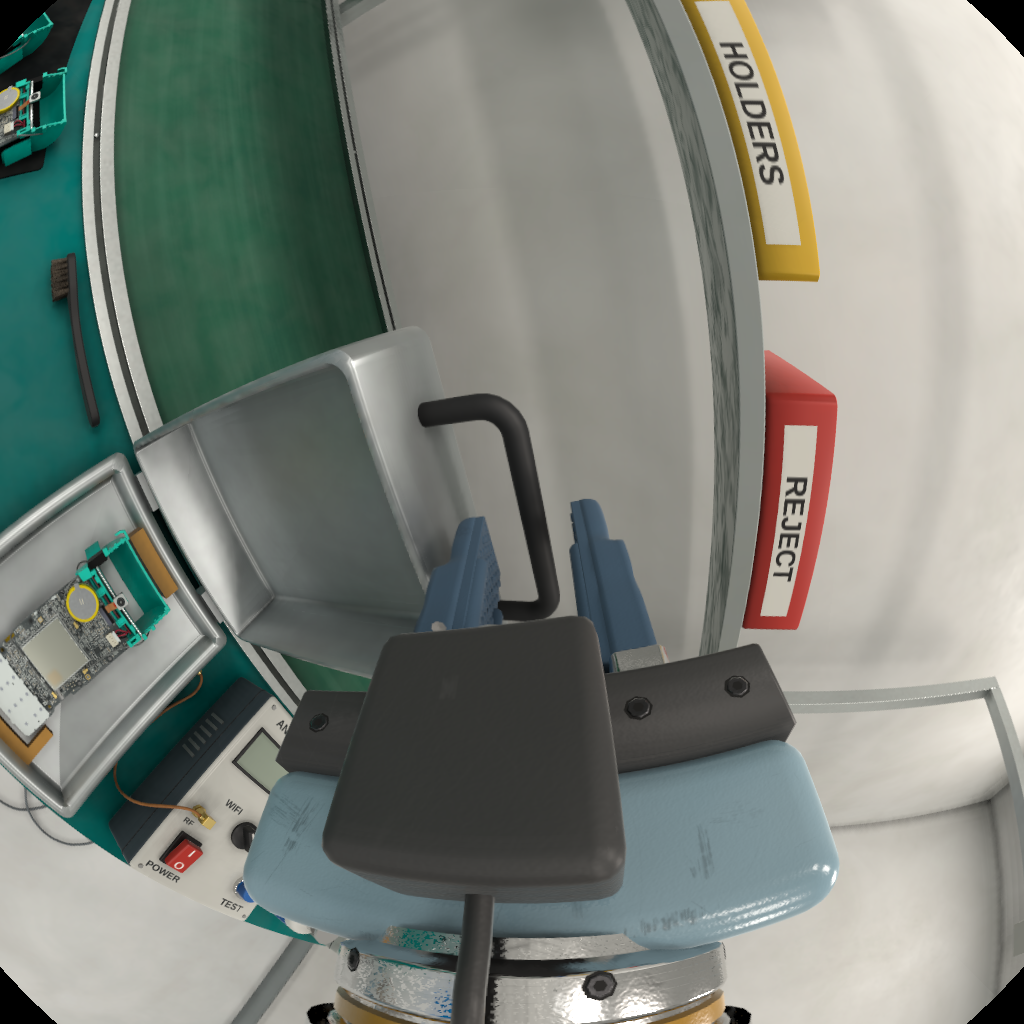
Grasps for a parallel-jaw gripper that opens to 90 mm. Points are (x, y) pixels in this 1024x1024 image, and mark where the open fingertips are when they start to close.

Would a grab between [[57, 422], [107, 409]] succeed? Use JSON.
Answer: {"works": false, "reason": "off_balance"}

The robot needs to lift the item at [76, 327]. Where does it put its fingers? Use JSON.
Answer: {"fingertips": [[59, 347], [93, 336]]}

